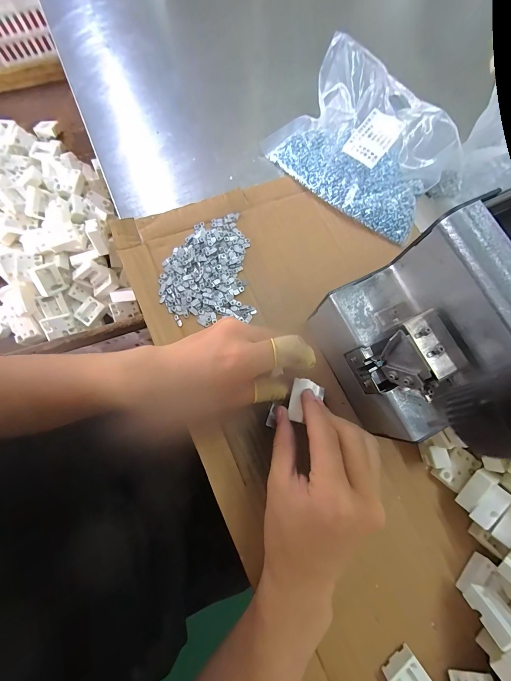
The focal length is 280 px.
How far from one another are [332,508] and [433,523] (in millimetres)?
167

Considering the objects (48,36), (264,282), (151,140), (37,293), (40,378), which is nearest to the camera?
(40,378)

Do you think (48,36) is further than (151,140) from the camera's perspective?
Yes

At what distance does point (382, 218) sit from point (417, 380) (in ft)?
0.66

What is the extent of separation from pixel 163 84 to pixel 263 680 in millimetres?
583

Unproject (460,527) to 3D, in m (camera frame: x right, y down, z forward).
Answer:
(0.189, 0.173, 0.260)

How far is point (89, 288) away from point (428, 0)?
0.89 meters

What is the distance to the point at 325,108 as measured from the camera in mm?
334

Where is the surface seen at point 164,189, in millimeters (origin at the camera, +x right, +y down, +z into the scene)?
(-106, -175, 326)

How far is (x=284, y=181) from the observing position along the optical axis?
1.096 ft

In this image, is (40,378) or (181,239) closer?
(40,378)

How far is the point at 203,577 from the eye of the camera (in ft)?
1.33

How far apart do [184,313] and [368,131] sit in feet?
0.88

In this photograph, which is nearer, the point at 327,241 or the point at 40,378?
the point at 40,378

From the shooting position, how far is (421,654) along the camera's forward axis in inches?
9.18

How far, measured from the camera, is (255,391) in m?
0.23

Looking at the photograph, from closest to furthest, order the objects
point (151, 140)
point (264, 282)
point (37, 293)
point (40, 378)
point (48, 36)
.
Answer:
point (40, 378) → point (264, 282) → point (151, 140) → point (37, 293) → point (48, 36)

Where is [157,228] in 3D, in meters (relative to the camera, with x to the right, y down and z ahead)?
(-0.105, -0.121, 0.302)

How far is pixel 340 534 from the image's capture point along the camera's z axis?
0.556ft

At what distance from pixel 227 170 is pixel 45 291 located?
11.04 inches

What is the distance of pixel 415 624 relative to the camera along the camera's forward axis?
239 mm

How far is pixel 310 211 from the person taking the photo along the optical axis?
32.8 cm

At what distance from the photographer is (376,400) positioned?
0.708ft
